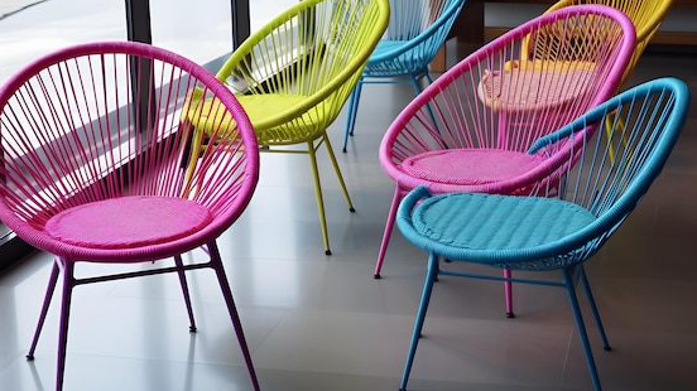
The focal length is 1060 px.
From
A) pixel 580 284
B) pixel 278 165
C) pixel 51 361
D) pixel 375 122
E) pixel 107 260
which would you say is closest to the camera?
pixel 107 260

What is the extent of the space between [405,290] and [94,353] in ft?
3.04

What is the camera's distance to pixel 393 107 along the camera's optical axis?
558cm

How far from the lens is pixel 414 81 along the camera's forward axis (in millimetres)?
4475

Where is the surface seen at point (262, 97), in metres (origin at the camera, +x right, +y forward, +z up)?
(-0.30, 3.71, 0.34)

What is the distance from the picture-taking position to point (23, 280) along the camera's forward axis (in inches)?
127

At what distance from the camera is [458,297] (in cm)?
307

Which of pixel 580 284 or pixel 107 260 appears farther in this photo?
pixel 580 284

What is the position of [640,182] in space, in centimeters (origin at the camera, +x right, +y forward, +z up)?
(59, 217, 3)

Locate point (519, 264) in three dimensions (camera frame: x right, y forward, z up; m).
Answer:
(0.36, 2.25, -0.14)

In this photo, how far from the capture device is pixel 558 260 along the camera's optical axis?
88.4 inches

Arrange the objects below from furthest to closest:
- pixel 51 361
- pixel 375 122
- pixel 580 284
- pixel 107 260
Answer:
pixel 375 122 > pixel 580 284 > pixel 51 361 > pixel 107 260

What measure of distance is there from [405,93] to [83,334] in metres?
3.38

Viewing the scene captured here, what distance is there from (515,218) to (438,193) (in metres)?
0.38

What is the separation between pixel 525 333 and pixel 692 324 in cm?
45

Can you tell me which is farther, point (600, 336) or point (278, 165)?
point (278, 165)

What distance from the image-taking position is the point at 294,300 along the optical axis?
3.06 meters

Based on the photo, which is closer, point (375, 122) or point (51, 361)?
point (51, 361)

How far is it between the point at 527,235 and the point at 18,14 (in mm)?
2532

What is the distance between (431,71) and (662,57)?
5.38 feet

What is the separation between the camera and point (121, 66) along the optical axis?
4.93 metres

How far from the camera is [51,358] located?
2678mm

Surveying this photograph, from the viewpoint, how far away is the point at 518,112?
11.2ft
